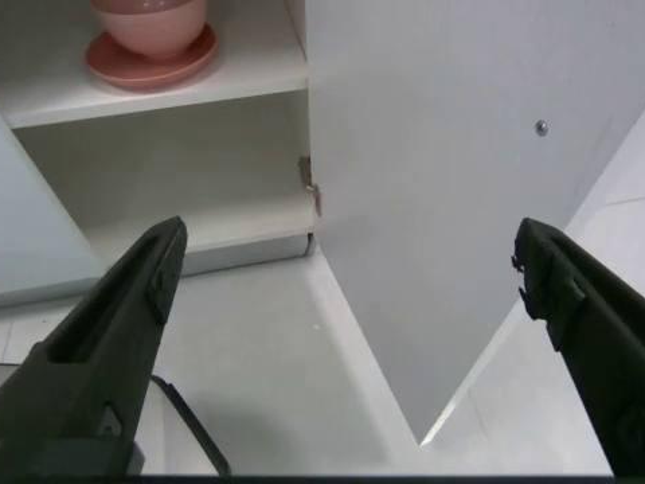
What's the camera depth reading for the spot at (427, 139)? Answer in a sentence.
The spot at (427, 139) has a depth from the camera of 32.8 centimeters.
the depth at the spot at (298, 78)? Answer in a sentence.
The z-distance from the camera to the spot at (298, 78) is 54.4 centimeters.
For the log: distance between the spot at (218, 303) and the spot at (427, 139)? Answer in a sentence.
The segment joining the spot at (218, 303) and the spot at (427, 139) has a length of 57.0 centimeters.
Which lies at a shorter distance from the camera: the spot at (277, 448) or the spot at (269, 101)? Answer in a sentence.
Measured from the camera, the closer of the spot at (277, 448) and the spot at (269, 101) is the spot at (277, 448).
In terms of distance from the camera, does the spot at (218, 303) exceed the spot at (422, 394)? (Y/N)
Y.
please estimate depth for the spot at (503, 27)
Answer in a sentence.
Measured from the camera, the spot at (503, 27) is 22.6 centimeters away.
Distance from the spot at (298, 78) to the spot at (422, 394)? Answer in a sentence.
Measured in 3D, the distance from the spot at (422, 394) to the spot at (298, 78) is 41.5 centimeters.
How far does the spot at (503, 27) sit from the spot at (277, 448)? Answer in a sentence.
The estimated distance from the spot at (503, 27) to the spot at (277, 448) is 62.4 centimeters.
